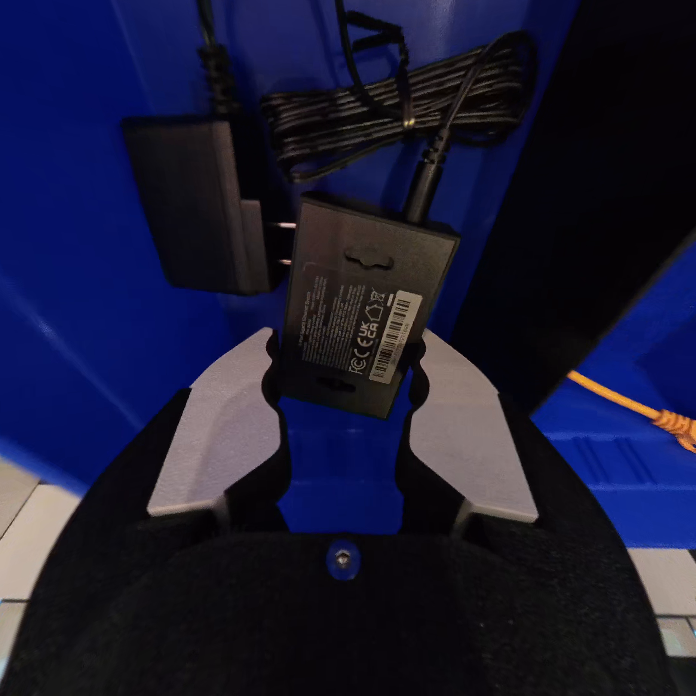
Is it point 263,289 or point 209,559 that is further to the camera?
point 263,289

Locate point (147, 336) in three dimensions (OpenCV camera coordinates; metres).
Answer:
(-0.073, -0.004, 0.108)

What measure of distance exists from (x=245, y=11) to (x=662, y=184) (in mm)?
116

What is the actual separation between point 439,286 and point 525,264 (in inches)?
1.27

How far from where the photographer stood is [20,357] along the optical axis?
0.226ft

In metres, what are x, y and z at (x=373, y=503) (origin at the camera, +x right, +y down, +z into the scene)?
(0.012, 0.075, 0.145)

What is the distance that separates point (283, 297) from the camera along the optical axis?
158 millimetres

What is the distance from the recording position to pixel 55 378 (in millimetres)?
77

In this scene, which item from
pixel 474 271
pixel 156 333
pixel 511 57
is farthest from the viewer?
pixel 474 271

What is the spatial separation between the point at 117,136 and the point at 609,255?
0.139 m

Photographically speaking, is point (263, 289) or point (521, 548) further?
point (263, 289)

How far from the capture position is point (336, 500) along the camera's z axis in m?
0.145

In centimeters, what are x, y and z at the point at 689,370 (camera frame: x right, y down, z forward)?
(19.2, 1.3, 17.0)

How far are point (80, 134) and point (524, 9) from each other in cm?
12.6

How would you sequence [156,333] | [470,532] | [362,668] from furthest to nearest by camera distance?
1. [156,333]
2. [470,532]
3. [362,668]

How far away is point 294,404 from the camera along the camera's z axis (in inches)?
6.86

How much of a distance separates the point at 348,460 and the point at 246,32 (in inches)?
6.67

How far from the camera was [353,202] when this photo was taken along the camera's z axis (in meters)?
0.111

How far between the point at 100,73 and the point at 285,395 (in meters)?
0.115

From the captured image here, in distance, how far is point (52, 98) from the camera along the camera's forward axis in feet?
0.234

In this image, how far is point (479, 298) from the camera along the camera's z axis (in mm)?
142

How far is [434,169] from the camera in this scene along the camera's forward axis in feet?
0.310

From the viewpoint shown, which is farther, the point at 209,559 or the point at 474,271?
the point at 474,271
